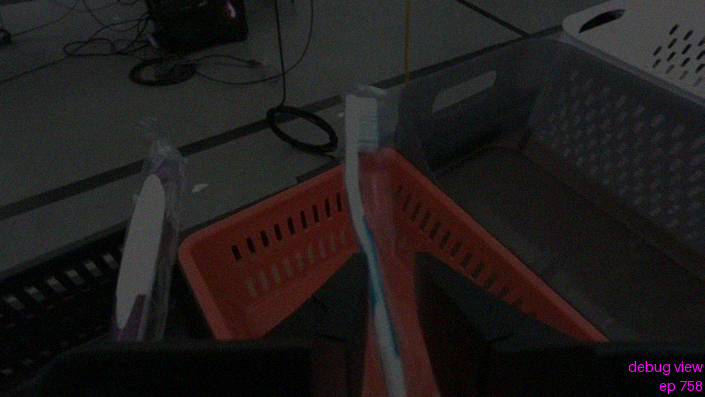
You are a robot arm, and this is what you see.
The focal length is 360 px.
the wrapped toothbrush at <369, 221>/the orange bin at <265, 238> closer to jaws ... The wrapped toothbrush
